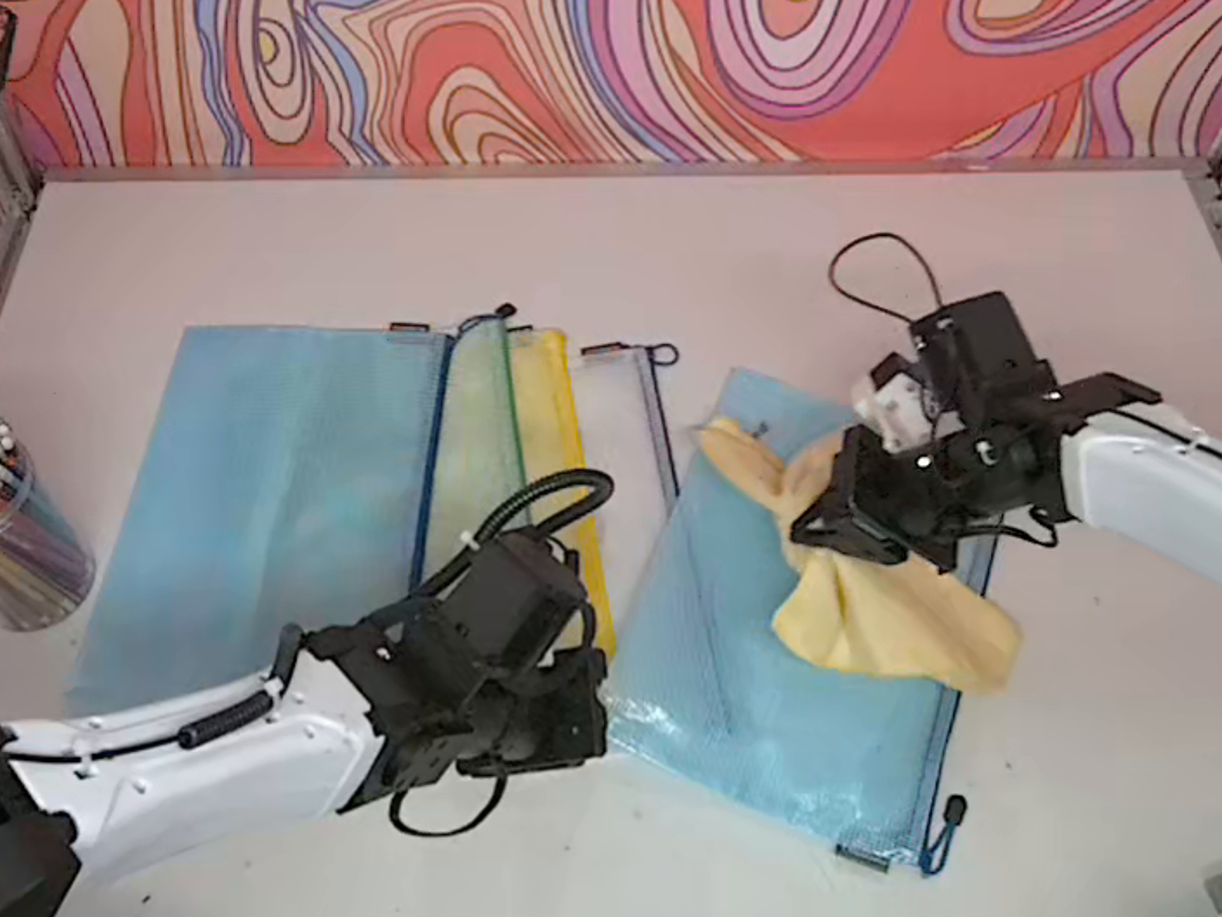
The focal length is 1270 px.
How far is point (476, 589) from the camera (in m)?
0.68
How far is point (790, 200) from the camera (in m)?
1.26
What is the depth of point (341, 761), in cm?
58.3
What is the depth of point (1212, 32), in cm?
116.3
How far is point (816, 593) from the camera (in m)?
0.86
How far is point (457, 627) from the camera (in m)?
0.68
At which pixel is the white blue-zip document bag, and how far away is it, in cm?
(630, 396), 106.8 cm
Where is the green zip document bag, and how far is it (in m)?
(478, 462), 1.012 m
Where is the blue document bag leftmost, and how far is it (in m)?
(275, 488), 1.013 m
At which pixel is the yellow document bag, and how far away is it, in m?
(545, 403), 1.052 m
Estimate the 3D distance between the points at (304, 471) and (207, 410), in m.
0.11
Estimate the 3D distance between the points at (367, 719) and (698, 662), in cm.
37.2
